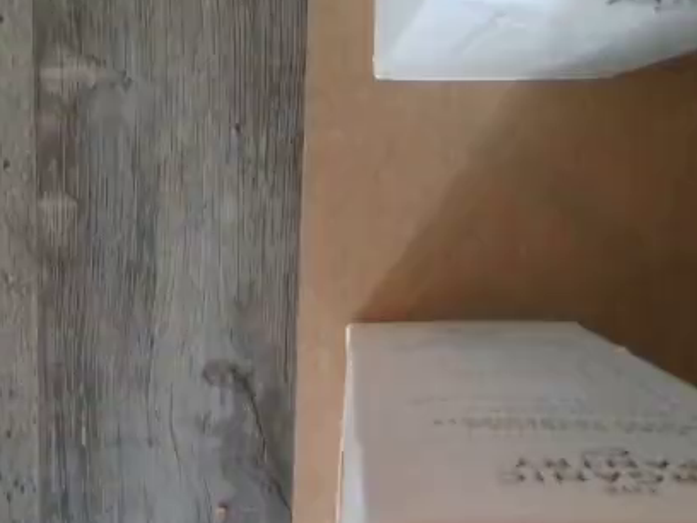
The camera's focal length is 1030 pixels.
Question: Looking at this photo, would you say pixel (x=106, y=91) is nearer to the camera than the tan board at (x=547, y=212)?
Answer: nope

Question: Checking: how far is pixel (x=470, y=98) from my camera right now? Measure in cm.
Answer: about 28.9 cm

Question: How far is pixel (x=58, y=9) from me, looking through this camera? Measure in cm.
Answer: about 35.0 cm

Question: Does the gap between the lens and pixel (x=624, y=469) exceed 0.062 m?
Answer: yep

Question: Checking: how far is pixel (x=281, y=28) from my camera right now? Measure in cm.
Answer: about 35.6 cm

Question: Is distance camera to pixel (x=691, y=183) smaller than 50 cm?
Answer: yep

